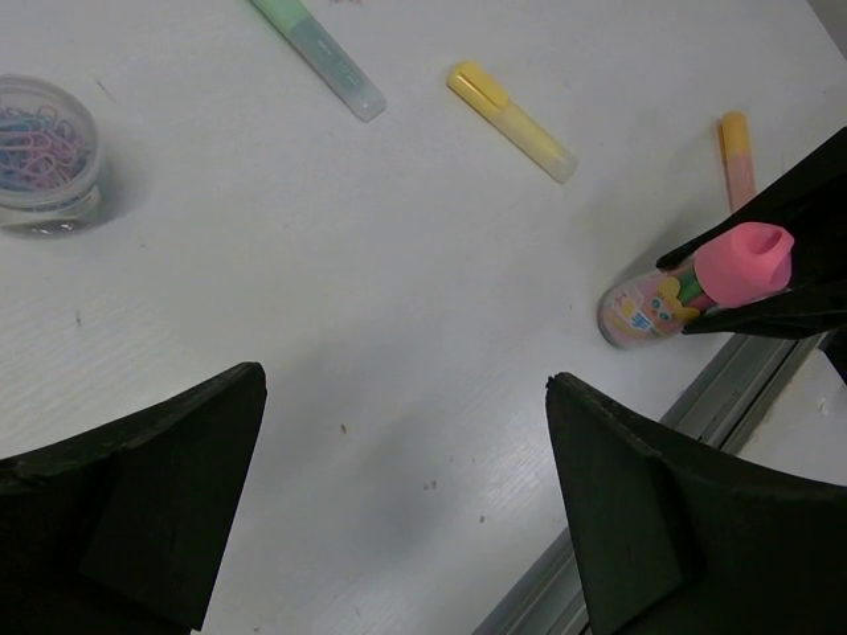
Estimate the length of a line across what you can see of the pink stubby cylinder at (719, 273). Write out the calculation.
Actual size ≈ 13.1 cm
Edges: (599, 322), (791, 245)
Size in the image = √((791 − 599)² + (322 − 245)²) = 207 px
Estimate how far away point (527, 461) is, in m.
0.34
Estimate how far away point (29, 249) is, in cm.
26.3
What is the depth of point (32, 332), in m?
0.26
